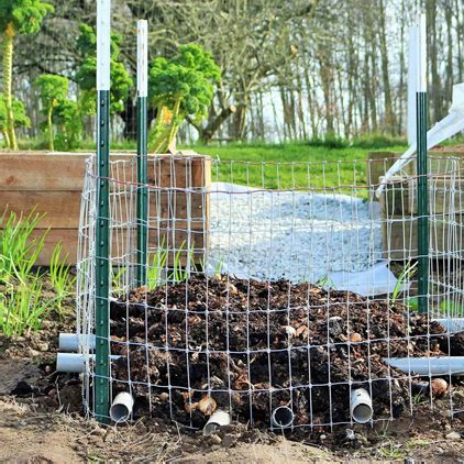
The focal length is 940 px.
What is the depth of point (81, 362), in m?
3.51
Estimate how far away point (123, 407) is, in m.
3.15
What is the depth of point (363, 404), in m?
3.13
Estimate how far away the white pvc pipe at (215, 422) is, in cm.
306.6
